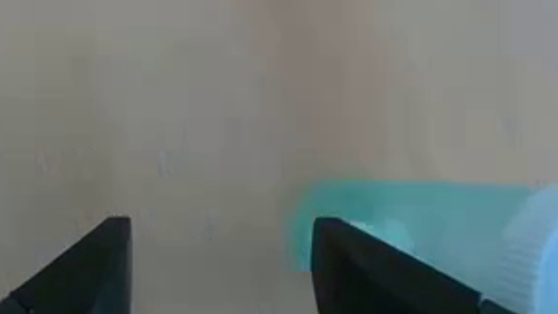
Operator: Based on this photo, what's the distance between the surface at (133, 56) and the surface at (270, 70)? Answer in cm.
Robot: 2.7
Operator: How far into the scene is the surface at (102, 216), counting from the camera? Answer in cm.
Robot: 11.0
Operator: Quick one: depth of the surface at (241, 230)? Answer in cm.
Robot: 12.1
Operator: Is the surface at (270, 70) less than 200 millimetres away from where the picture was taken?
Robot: Yep
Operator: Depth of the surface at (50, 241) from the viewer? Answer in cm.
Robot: 10.6
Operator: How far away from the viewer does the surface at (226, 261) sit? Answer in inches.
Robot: 4.7
